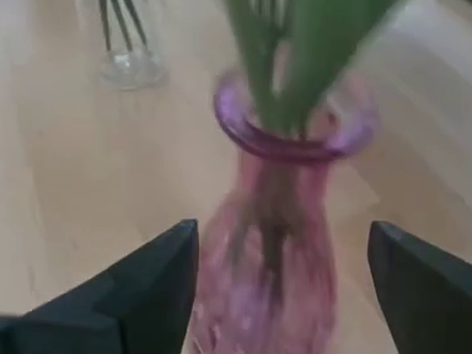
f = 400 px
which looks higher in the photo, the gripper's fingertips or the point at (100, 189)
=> the point at (100, 189)
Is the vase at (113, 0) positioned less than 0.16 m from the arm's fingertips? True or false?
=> false
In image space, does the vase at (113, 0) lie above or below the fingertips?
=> above
